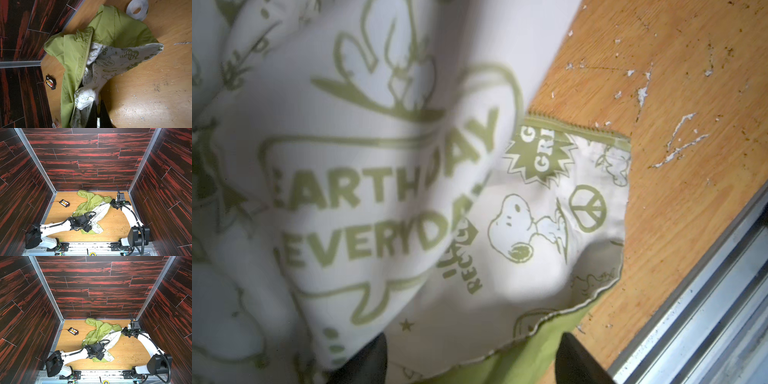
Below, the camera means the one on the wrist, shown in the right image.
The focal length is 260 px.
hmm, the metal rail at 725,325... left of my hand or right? Looks like right.
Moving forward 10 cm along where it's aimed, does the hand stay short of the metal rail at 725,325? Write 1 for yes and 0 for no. 0
